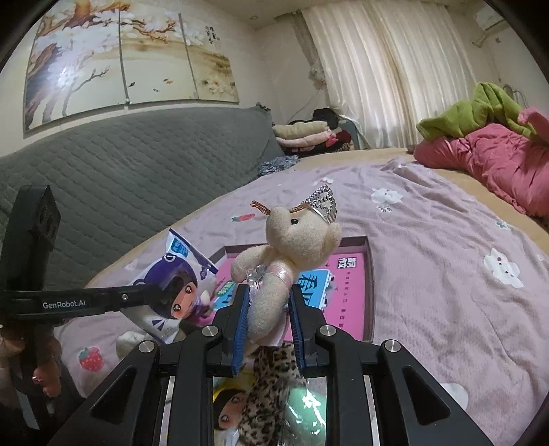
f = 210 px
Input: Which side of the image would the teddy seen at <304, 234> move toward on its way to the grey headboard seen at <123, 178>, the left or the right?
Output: left
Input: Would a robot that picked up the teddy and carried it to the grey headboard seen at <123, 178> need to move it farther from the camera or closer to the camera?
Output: farther
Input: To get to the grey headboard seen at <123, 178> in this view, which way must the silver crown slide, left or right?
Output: left
